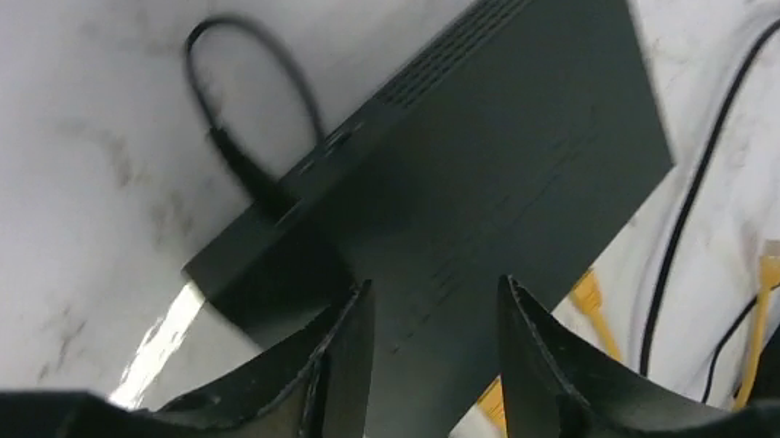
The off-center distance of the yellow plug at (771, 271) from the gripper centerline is 21.8 centimeters to the right.
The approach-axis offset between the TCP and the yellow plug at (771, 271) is 12.9 centimeters.
